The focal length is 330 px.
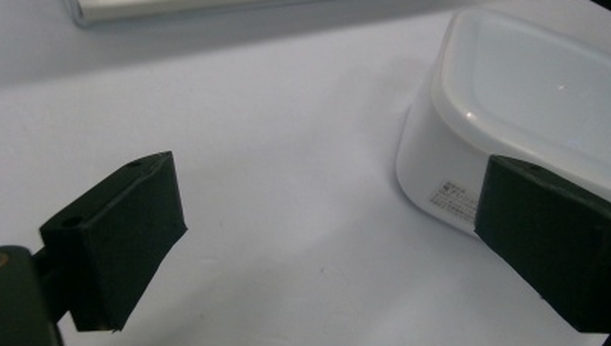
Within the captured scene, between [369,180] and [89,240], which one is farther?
[369,180]

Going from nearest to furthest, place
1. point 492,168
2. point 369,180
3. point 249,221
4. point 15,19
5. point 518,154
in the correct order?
point 492,168 → point 518,154 → point 249,221 → point 369,180 → point 15,19

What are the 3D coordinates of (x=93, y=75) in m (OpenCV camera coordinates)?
(-0.123, -0.057, 0.192)

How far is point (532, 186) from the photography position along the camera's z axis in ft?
0.251

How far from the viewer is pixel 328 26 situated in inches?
11.05

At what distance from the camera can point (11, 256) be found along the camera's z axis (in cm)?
6.1

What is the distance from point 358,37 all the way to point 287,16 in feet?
0.207

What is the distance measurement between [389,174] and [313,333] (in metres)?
0.098

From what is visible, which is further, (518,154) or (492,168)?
(518,154)

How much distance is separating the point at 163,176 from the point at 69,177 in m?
0.093

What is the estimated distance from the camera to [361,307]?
0.457 ft

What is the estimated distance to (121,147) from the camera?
0.541 ft

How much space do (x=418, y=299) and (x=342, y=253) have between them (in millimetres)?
39

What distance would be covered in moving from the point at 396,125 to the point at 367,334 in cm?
13.4

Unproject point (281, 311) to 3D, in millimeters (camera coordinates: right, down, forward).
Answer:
(-10, 56, 132)

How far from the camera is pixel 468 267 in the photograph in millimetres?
162

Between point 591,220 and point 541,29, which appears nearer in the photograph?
point 591,220

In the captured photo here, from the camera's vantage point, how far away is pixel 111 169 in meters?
0.155

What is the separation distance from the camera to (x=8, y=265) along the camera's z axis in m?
0.059

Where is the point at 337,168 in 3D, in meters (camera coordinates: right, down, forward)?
(0.018, -0.002, 0.185)

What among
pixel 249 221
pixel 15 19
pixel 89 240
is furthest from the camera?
pixel 15 19

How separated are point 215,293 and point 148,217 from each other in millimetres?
62

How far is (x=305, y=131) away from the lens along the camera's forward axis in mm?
198
